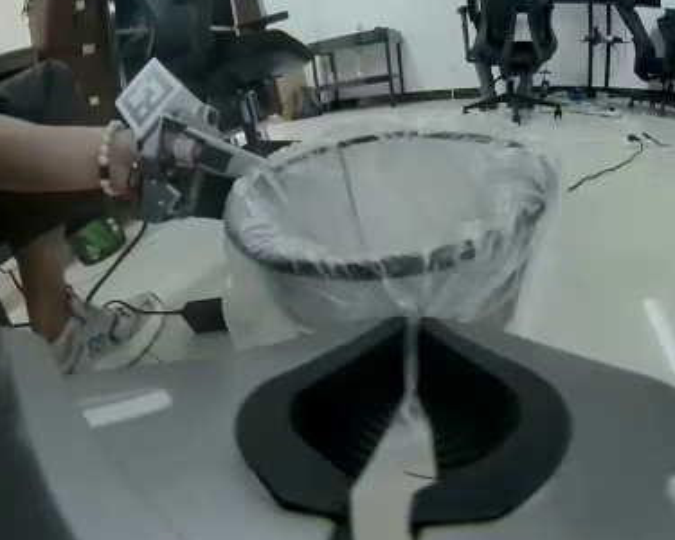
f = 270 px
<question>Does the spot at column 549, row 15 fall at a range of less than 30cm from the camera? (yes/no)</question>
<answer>No</answer>
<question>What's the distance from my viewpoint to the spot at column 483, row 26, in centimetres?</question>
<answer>It's about 93.0cm away.</answer>
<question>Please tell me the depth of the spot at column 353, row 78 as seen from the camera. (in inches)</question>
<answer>Roughly 110.3in.</answer>
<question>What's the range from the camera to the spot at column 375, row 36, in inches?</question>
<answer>The depth is 82.2in.</answer>
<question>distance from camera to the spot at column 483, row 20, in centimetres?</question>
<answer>About 90.3cm.</answer>
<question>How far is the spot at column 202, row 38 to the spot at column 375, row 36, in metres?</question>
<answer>2.379m or so.</answer>
